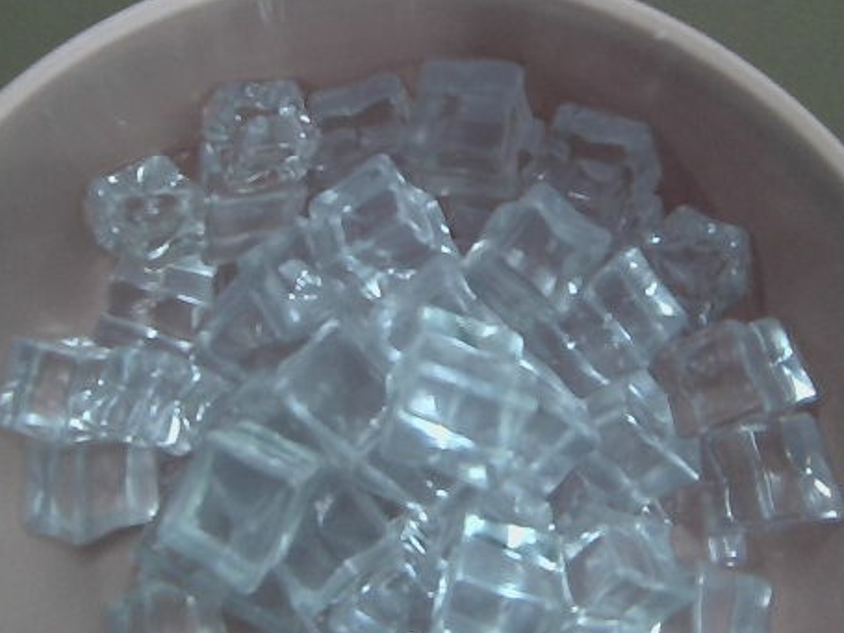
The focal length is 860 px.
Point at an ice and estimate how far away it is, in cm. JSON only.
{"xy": [729, 372], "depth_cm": 18.2}
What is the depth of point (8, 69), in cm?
23.5
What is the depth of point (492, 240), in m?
0.18
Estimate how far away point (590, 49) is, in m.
0.15
